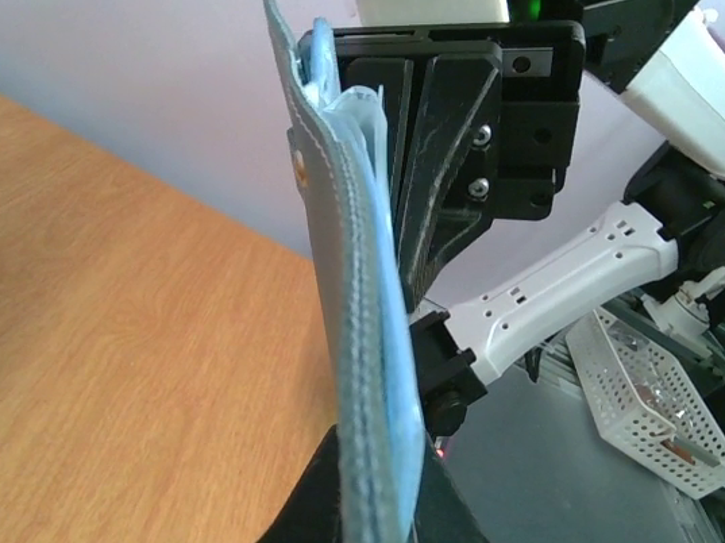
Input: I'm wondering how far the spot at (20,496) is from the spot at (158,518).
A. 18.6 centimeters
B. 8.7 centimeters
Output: B
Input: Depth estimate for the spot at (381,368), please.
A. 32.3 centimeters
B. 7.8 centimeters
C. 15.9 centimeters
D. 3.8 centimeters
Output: B
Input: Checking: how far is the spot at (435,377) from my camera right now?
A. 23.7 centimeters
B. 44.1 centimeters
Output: B
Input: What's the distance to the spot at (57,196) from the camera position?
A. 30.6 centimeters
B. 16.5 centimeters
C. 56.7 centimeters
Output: C
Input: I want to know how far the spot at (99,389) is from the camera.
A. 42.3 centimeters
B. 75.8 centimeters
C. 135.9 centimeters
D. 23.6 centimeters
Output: A
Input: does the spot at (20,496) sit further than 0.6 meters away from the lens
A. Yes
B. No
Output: B
